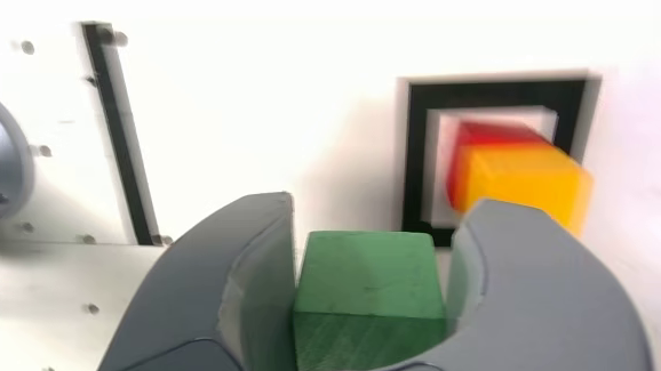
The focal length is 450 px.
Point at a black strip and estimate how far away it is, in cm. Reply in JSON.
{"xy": [97, 32], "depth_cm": 26.3}
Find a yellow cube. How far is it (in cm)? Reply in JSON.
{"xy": [542, 179], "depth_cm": 17.4}
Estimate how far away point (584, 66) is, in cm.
22.7
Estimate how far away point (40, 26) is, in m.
0.268
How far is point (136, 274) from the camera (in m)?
0.343
